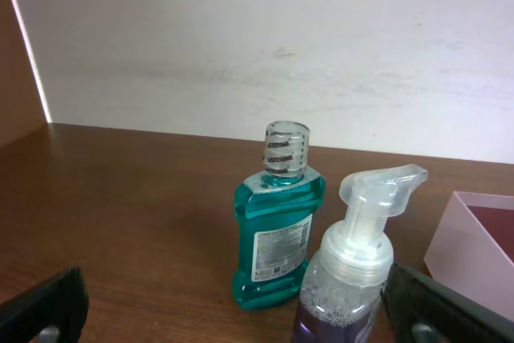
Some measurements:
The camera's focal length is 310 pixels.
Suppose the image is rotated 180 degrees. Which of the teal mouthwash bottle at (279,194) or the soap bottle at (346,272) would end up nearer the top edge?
The soap bottle.
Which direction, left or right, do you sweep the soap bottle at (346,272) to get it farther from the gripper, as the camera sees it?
Right.
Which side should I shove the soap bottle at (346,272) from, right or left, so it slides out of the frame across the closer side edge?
Left.
